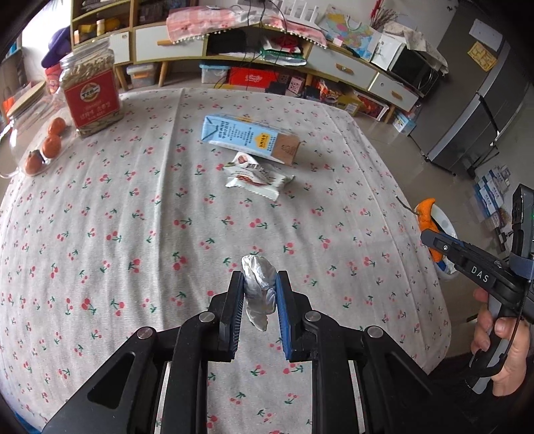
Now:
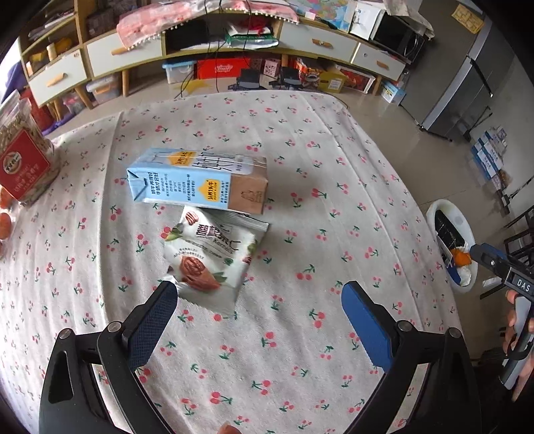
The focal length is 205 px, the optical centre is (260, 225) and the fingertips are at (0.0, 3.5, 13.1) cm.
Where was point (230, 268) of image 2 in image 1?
[268, 191]
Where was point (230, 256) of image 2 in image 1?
[269, 183]
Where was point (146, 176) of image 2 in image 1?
[219, 123]
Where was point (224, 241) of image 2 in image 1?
[265, 174]
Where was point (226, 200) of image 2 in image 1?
[270, 149]
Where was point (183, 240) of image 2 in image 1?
[238, 167]
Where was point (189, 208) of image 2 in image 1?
[241, 153]
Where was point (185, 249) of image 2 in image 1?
[240, 171]
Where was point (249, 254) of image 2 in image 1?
[280, 187]
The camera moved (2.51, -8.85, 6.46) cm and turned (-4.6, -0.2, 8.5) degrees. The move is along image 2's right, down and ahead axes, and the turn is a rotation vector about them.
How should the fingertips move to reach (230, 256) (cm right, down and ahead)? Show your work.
Same point in image 1: (269, 183)
Lens distortion: small
Corrected for the turn = (269, 183) rotated by (4.6, 0.2, -8.5) degrees = (262, 165)
Disparity in y = 165 − 256 = -91 px
Pixels from centre = 165 − 225 = -60 px
Depth = (focal length × move down − pixels from centre × move ahead) ÷ disparity = (205 × (-8.85) − (-60) × 6.46) ÷ (-91) = (-1814.25 − (-387.6)) ÷ (-91) = -1426.65 ÷ (-91) = 15.7 cm
Right of the camera = (x − centre x) × depth ÷ focal length = (230 − 260) × 15.7 ÷ 205 = -2.3 cm
Down from the camera = (y − centre y) × depth ÷ focal length = (256 − 225) × 15.7 ÷ 205 = 2.4 cm
From the fingertips = (right, down, depth) − fingertips = (-2.3, 2.4, 15.7) − (0.0, 3.5, 13.1) = (-2.3, -1.1, 2.6) cm
Between the fingers? no
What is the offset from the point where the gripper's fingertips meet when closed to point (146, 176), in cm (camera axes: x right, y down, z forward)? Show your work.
Same point in image 1: (219, 123)
Lens distortion: too large to triangulate
Depth by eye ≈ 14.2 cm
Right of the camera ≈ -9.1 cm
Down from the camera ≈ -3.9 cm
From the fingertips = (right, down, depth) − fingertips = (-9.1, -3.9, 14.2) − (0.0, 3.5, 13.1) = (-9.1, -7.4, 1.1) cm
Between the fingers? no
